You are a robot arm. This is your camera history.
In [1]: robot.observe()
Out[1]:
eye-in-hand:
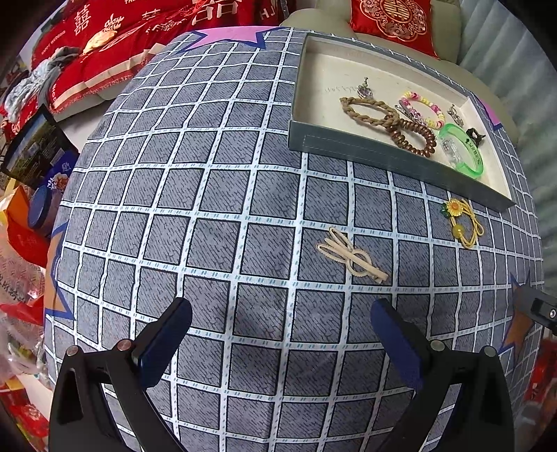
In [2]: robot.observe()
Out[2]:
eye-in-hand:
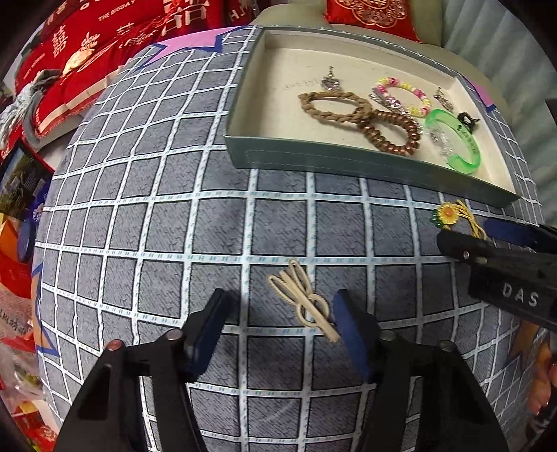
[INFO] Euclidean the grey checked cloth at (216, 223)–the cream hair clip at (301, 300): 3 in
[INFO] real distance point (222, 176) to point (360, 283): 5 in
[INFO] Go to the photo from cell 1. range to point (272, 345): 5 in
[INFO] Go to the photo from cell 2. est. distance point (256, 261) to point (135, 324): 4 in
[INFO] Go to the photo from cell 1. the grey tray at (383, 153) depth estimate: 6 in
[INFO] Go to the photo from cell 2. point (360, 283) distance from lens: 5 in
